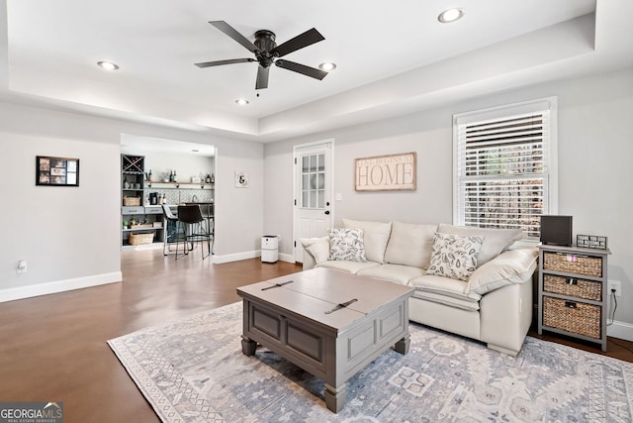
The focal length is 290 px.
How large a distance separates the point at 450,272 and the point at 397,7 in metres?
2.31

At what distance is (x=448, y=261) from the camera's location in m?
2.85

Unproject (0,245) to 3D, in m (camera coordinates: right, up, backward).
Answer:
(-3.74, -0.40, -3.47)

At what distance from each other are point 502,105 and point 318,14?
2.16 metres

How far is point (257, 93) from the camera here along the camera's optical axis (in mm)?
3979

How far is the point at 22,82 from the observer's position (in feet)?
10.3

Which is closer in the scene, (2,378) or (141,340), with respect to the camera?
(2,378)

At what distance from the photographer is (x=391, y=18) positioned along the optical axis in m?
2.37

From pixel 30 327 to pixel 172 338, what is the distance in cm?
147

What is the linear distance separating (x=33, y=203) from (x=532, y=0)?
5.52 metres

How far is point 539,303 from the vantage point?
8.59 ft

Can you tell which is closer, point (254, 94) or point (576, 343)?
point (576, 343)

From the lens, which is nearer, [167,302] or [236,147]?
[167,302]

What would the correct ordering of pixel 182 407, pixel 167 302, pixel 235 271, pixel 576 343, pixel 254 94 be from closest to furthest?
pixel 182 407
pixel 576 343
pixel 167 302
pixel 254 94
pixel 235 271

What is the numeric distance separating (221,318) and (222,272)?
187 centimetres

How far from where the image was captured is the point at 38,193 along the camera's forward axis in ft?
12.1

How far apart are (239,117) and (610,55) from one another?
4.60 meters

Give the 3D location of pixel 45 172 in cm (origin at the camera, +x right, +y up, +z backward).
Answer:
(-343, 49, -370)

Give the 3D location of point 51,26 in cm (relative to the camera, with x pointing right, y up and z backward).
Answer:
(-222, 155, -246)

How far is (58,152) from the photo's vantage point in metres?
3.79

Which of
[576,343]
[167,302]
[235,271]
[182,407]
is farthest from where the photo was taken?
[235,271]

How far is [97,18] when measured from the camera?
2361 millimetres

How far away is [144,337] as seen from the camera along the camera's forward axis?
8.37 feet
